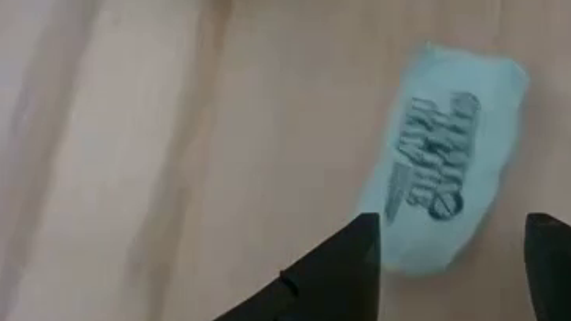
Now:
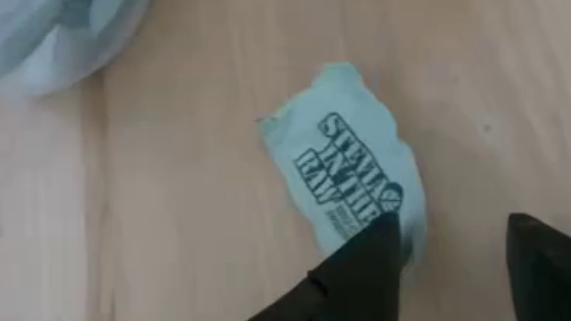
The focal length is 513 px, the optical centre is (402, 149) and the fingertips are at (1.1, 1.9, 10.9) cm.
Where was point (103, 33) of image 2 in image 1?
out of view
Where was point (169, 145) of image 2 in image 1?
[287, 51]
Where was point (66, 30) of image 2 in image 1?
out of view
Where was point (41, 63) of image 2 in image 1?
out of view
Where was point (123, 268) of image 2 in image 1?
[206, 157]
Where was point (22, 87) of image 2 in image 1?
out of view
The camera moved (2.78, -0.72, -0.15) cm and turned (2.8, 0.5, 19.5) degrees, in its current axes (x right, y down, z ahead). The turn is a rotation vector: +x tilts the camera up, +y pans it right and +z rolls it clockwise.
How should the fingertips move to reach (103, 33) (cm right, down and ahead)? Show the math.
Same point in image 1: out of view, so can't triangulate
Depth by eye ≈ 15.1 cm
Right of the camera = (x - centre x) × depth / focal length = (103 - 402) × 15.1 / 513 = -8.8 cm
Down from the camera = (y - centre y) × depth / focal length = (33 - 149) × 15.1 / 513 = -3.4 cm
From the fingertips = (right, down, depth) - fingertips = (-8.8, -3.4, 15.1) - (1.1, 1.9, 10.9) = (-9.9, -5.3, 4.2) cm
Would closing now pinch that exact spot? no
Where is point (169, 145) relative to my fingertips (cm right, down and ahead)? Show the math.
Same point in image 1: (287, 51)
Lens distortion: small
Without the rotation = (287, 51) rotated by (-2.8, -0.5, -19.5) degrees = (261, 121)
Shift in x = 261 - 169 = 92 px
Pixels from centre = 261 - 402 = -141 px
Depth = (focal length × move right - pixels from centre × move ahead) / shift = (513 × 2.78 - (-141) × (-0.15)) / 92 = (1426.14 - 21.15) / 92 = 1404.99 / 92 = 15.3 cm
Right of the camera = (x - centre x) × depth / focal length = (169 - 402) × 15.3 / 513 = -6.9 cm
Down from the camera = (y - centre y) × depth / focal length = (145 - 149) × 15.3 / 513 = -0.1 cm
From the fingertips = (right, down, depth) - fingertips = (-6.9, -0.1, 15.3) - (1.1, 1.9, 10.9) = (-8.0, -2.0, 4.4) cm
Would closing now pinch that exact spot? no
